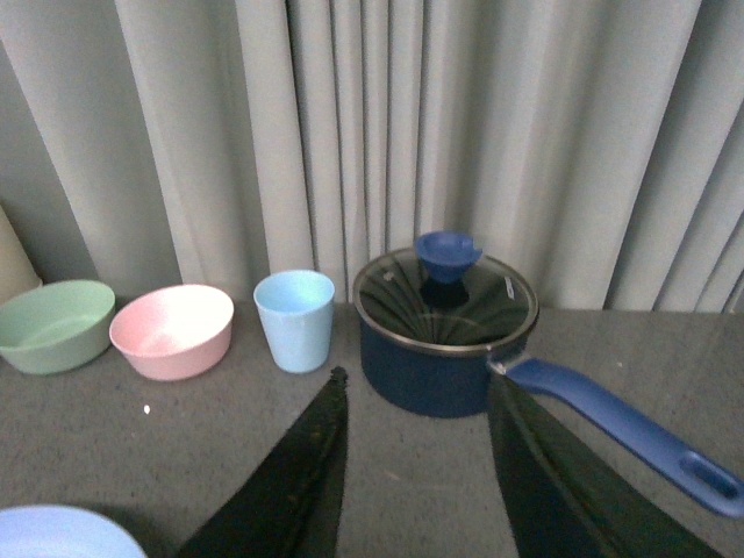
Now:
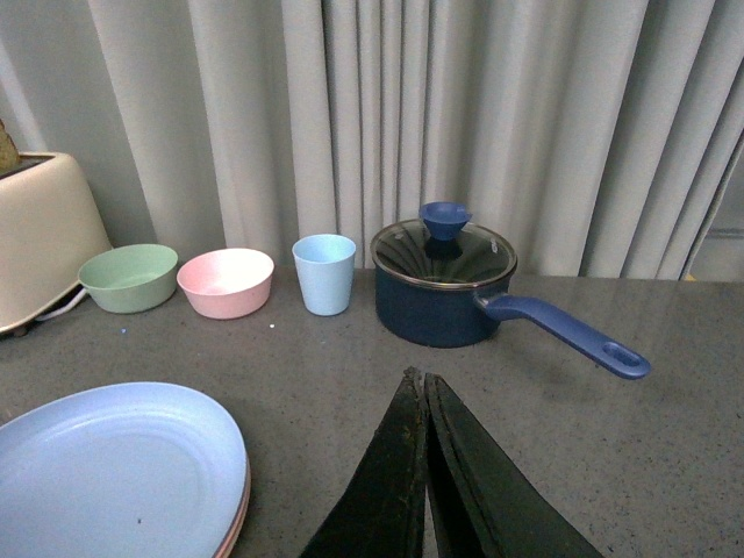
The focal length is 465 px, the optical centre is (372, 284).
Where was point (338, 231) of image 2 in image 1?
[315, 261]
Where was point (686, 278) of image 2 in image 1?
[731, 310]
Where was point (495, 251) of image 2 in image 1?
[512, 296]
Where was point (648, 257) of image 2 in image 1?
[687, 288]
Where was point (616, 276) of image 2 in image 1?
[649, 308]
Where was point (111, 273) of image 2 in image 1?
[28, 322]
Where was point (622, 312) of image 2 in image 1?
[662, 358]
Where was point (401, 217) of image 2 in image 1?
[392, 244]
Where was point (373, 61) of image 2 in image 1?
[352, 52]
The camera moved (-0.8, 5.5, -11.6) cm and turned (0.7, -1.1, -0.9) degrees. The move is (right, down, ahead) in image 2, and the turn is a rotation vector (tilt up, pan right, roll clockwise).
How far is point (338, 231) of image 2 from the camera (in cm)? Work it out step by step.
Match in image 1: (315, 261)
Lens distortion: small
Without the rotation = (315, 261) rotated by (-0.7, 1.1, 0.9) degrees = (324, 266)
Shift in y = 266 − 231 = 35 px
Pixels from centre = 266 − 284 = -18 px
Depth = (focal length × move down − pixels from centre × move ahead) / shift = (465 × 5.5 − (-18) × (-11.6)) / 35 = (2557.5 − 208.8) / 35 = 2348.7 / 35 = 67.1 cm
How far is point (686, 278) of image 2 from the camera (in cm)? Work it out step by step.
Match in image 1: (731, 310)
Lens distortion: small
Without the rotation = (731, 310) rotated by (-0.7, 1.1, 0.9) degrees = (745, 322)
Shift in x = 745 − 686 = 59 px
Pixels from centre = 745 − 372 = 373 px
Depth = (focal length × move right − pixels from centre × move ahead) / shift = (465 × (-0.8) − 373 × (-11.6)) / 59 = (-372 − (-4326.8)) / 59 = 3954.8 / 59 = 67.0 cm
